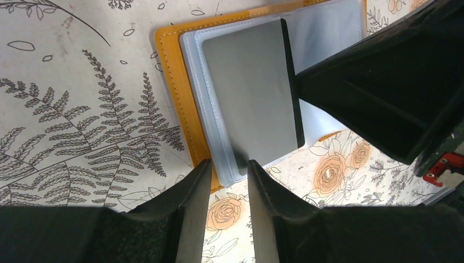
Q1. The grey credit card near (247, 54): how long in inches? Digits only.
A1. 3.3

